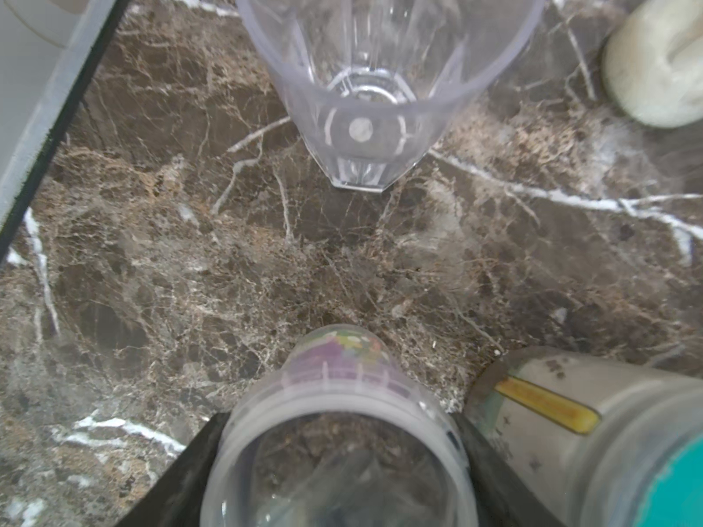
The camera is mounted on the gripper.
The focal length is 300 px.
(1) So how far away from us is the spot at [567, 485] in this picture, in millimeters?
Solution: Around 82 millimeters
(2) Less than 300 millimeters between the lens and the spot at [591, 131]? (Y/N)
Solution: Y
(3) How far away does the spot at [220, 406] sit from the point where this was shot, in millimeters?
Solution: Around 152 millimeters
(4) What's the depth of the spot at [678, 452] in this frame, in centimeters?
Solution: Around 7 centimeters
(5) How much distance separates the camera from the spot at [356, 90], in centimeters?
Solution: Around 17 centimeters
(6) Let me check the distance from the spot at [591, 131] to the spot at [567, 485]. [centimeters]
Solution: Around 17 centimeters
